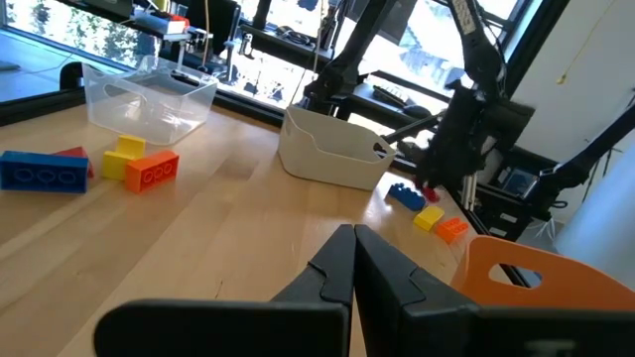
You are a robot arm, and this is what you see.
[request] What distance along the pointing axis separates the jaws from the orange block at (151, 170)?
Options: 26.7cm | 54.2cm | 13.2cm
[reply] 26.7cm
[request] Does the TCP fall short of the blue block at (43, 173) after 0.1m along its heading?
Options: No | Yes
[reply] Yes
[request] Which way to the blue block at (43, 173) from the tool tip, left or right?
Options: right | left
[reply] left
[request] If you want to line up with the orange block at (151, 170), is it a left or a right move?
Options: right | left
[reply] left
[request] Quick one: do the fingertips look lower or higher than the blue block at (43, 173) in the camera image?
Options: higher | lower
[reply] lower
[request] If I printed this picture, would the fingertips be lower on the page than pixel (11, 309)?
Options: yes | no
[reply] no
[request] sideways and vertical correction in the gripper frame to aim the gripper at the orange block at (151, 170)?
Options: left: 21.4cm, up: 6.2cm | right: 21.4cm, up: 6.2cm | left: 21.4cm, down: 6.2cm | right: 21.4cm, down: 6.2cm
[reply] left: 21.4cm, down: 6.2cm
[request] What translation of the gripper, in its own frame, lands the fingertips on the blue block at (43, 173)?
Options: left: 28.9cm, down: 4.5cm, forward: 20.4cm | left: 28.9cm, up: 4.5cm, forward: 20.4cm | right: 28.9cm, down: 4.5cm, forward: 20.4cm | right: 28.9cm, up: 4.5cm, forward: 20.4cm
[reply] left: 28.9cm, down: 4.5cm, forward: 20.4cm
